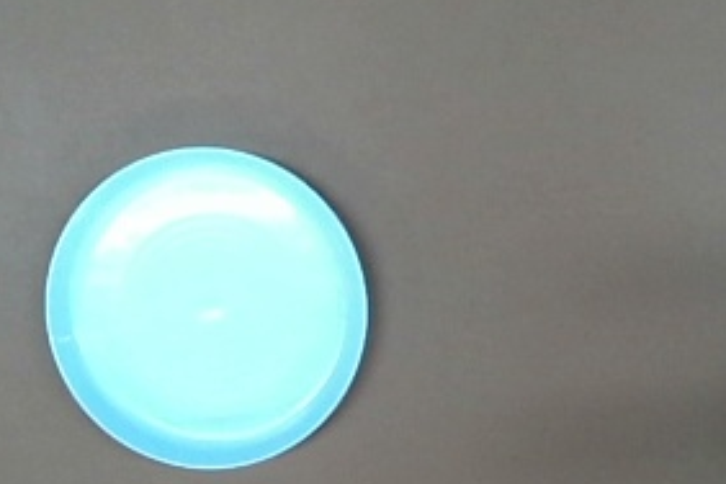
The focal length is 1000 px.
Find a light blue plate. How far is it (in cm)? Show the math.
Pixel: (204, 276)
Edge pixels: (47, 307), (366, 307)
Apparent span = 366 - 47 = 319 px
Real span ~ 18.6 cm
Distance from the camera = focal length * real span / apparent span = 1000 * 18.6 / 319 = 58.3 cm
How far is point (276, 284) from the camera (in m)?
0.584
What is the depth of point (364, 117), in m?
0.578
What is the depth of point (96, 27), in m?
0.572
